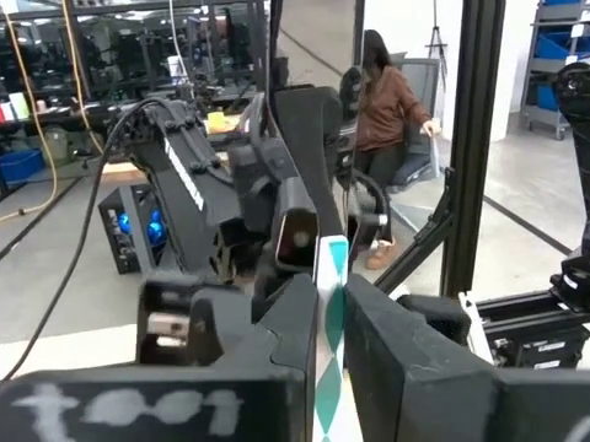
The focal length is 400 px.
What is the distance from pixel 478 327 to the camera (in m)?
0.564

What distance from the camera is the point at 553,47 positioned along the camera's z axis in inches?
143.38

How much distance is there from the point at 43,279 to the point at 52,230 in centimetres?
77.9

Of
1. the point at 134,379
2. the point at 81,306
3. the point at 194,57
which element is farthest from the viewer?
the point at 194,57

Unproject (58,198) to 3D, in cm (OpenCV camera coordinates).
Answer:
(-217.8, -20.9, 364.5)

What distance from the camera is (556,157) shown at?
3408mm

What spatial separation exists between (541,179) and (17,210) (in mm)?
4311

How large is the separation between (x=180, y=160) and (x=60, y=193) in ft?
12.995

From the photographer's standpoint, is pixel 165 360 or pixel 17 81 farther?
pixel 17 81

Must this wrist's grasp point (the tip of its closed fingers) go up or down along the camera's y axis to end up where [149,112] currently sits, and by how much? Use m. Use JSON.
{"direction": "up", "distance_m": 0.140}

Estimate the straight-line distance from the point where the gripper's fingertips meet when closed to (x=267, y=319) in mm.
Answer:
36

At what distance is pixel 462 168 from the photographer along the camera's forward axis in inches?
19.68

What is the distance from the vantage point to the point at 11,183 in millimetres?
3874

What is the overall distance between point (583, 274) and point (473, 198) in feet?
0.858

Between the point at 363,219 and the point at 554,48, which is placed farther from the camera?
the point at 554,48

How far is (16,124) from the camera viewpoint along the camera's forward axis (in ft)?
11.072

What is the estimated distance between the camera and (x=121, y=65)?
348.3cm

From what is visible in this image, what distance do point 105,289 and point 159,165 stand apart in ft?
6.741

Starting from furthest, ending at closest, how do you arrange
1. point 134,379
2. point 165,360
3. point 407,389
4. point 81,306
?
point 81,306 → point 165,360 → point 407,389 → point 134,379

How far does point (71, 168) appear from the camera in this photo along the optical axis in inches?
157.30

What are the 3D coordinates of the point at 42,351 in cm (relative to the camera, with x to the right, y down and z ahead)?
(-43.0, 22.3, 67.1)

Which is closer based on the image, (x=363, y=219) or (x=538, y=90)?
(x=363, y=219)

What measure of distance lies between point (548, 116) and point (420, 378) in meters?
4.524

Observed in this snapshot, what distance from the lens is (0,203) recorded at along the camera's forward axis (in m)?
3.646

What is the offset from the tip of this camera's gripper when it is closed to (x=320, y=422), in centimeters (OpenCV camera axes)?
(-0.3, 3.7, 0.1)

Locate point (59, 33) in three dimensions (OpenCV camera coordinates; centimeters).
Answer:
(-203.3, -161.9, 342.2)

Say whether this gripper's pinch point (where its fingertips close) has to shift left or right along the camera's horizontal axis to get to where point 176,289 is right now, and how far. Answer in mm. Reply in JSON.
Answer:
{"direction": "left", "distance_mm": 73}
